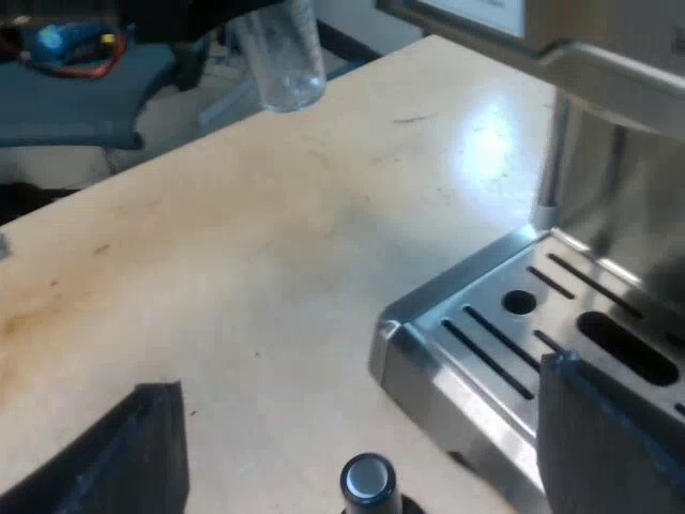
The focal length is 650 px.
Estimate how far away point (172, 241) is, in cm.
53.8
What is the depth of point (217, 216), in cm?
55.4
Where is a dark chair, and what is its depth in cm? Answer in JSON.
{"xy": [75, 96], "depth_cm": 135.5}
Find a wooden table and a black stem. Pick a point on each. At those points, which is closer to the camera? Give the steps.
Wooden table: at (268, 246), depth ≈ 51.6 cm
Black stem: at (369, 479), depth ≈ 28.3 cm
Comparison: 28.3 < 51.6
Closer: black stem
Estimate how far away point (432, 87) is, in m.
0.662
